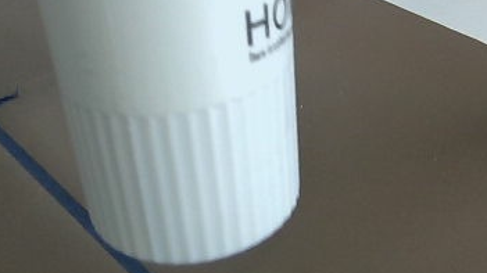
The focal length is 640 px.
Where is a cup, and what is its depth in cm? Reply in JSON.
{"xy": [171, 39], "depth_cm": 18.7}
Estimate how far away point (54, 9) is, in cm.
19.4
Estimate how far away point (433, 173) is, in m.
0.481
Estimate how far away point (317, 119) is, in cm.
53.2
